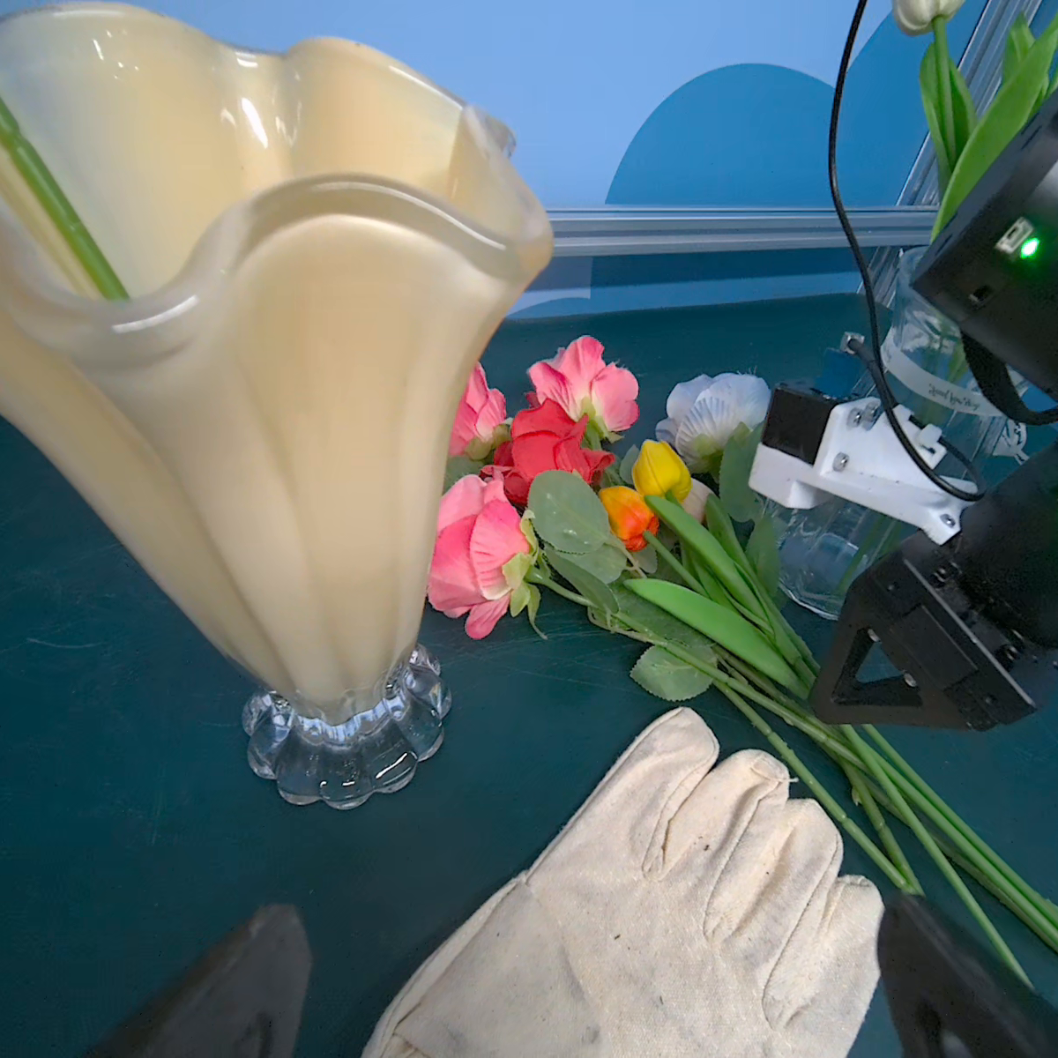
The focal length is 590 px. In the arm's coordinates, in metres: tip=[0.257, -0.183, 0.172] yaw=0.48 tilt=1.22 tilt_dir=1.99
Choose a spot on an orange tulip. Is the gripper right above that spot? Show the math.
Orange tulip: at (631, 516)
Spot straight below the gripper: (521, 1038)
Gap right in the picture: about 0.044 m
Gap up in the picture: about 0.227 m
Picture right, in the arm's axes = (cos(yaw), sin(yaw)) = (cos(0.48), sin(0.48)) = (0.887, 0.462)
Picture up, in the arm's axes = (-sin(yaw), cos(yaw)) = (-0.462, 0.887)
Move = gap right * picture right + gap up * picture up = 0.044 * (0.887, 0.462) + 0.227 * (-0.462, 0.887) = (-0.066, 0.222) m
Target = tip + move = (0.257, -0.183) + (-0.066, 0.222) = (0.191, 0.039) m
Distance to move = sqrt((-0.066)^2 + 0.222^2) = 0.232 m
Lined up (within 0.02 m)? 0.232 >= 0.02, so no
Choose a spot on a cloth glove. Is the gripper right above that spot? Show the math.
Cloth glove: at (678, 935)
Spot straight below the gripper: (521, 1038)
Gap right in the picture: about 0.061 m
Gap up in the picture: about 0.033 m
Picture right, in the arm's axes = (cos(yaw), sin(yaw)) = (cos(0.48), sin(0.48)) = (0.887, 0.462)
Picture up, in the arm's axes = (-sin(yaw), cos(yaw)) = (-0.462, 0.887)
Move = gap right * picture right + gap up * picture up = 0.061 * (0.887, 0.462) + 0.033 * (-0.462, 0.887) = (0.039, 0.057) m
Target = tip + move = (0.257, -0.183) + (0.039, 0.057) = (0.296, -0.126) m
Distance to move = sqrt(0.039^2 + 0.057^2) = 0.069 m
Lined up (within 0.02 m)? 0.069 >= 0.02, so no
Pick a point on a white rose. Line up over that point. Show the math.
White rose: at (713, 406)
Spot straight below the gripper: (521, 1038)
Gap right in the picture: about 0.099 m
Gap up in the picture: about 0.314 m
Picture right, in the arm's axes = (cos(yaw), sin(yaw)) = (cos(0.48), sin(0.48)) = (0.887, 0.462)
Picture up, in the arm's axes = (-sin(yaw), cos(yaw)) = (-0.462, 0.887)
Move = gap right * picture right + gap up * picture up = 0.099 * (0.887, 0.462) + 0.314 * (-0.462, 0.887) = (-0.057, 0.324) m
Target = tip + move = (0.257, -0.183) + (-0.057, 0.324) = (0.200, 0.141) m
Distance to move = sqrt((-0.057)^2 + 0.324^2) = 0.329 m
Already lined up (within 0.02 m)? 0.329 >= 0.02, so no
